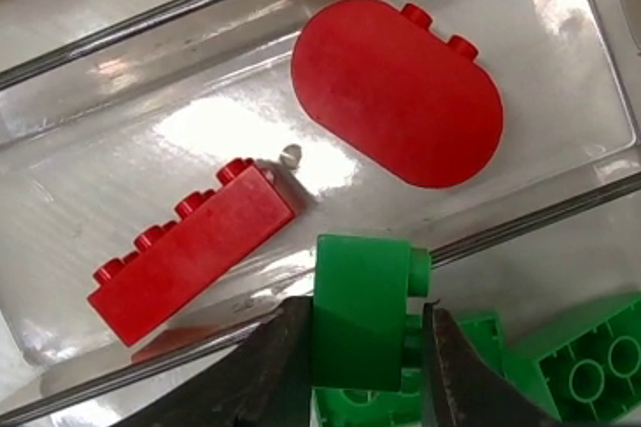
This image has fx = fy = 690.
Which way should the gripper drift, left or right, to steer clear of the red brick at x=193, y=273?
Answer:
right
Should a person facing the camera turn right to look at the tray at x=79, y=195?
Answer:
yes
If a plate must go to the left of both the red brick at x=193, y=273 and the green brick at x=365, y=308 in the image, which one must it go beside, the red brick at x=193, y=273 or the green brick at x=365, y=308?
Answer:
the red brick
